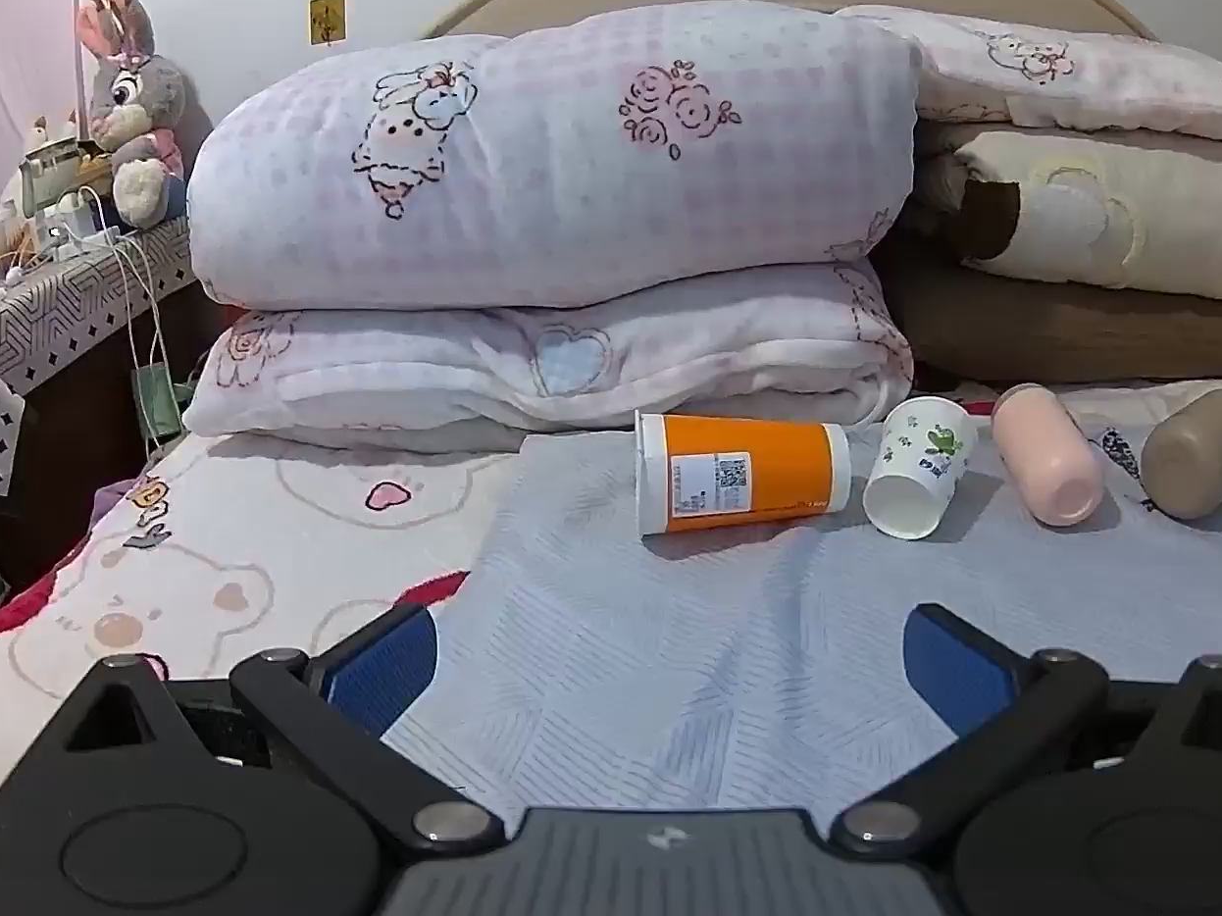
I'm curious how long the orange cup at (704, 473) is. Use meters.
0.137m
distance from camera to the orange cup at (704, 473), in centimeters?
44.6cm
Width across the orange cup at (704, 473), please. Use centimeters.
6.5cm
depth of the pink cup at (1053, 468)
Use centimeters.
43.5cm
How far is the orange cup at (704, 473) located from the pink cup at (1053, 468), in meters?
0.233m
